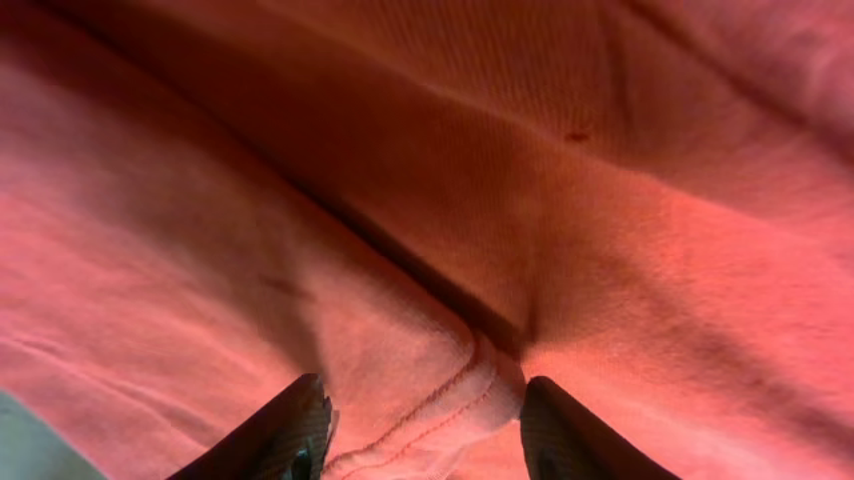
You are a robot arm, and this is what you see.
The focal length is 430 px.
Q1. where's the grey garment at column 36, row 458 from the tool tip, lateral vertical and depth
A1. Left 14.2 cm, then down 6.8 cm, then forward 3.8 cm

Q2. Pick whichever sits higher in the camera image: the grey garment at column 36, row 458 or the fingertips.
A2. The fingertips

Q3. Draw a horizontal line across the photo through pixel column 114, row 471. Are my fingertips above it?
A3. Yes

